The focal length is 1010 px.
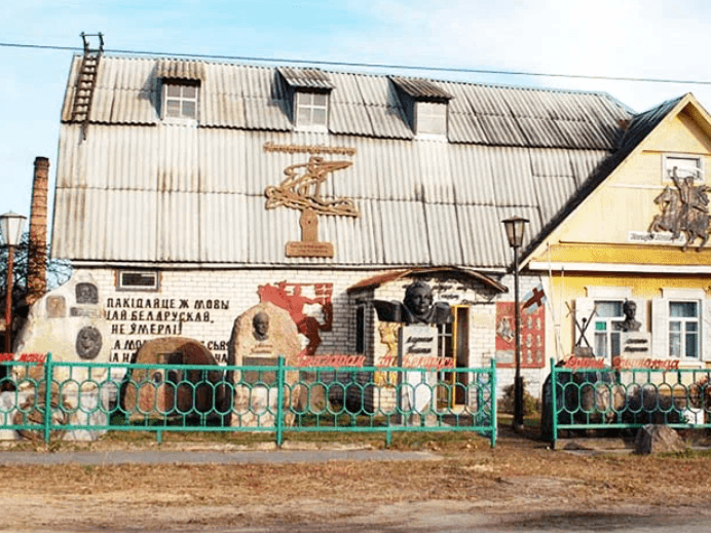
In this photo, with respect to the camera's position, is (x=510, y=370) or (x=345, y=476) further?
(x=510, y=370)

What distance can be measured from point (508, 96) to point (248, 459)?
17.0 meters

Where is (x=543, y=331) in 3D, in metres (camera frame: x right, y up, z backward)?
(4.44, -1.53, -23.85)

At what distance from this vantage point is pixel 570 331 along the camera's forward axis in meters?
24.1

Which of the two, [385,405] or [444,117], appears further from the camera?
[444,117]

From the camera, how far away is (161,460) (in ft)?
44.1

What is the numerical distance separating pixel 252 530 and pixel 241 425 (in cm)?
814

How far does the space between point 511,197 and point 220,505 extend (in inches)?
642

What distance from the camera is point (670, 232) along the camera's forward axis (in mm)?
24868

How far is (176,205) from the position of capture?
22884 millimetres

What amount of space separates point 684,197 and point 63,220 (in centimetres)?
1491

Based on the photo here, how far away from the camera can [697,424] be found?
16373 mm

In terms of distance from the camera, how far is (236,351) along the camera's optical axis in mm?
18311

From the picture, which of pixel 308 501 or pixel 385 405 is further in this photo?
pixel 385 405

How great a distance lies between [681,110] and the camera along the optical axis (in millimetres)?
25010

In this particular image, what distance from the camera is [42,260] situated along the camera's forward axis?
937 inches

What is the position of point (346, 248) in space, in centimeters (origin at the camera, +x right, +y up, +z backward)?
(-20, 42, -2316)

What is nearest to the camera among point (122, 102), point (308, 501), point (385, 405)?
point (308, 501)

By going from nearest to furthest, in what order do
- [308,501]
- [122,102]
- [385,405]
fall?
[308,501]
[385,405]
[122,102]

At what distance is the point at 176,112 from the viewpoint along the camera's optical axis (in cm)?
2433

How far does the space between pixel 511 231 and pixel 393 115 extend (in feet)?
24.5

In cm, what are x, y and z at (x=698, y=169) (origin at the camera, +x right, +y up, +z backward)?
(863, 243, -2531)

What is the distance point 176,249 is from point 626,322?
9824mm
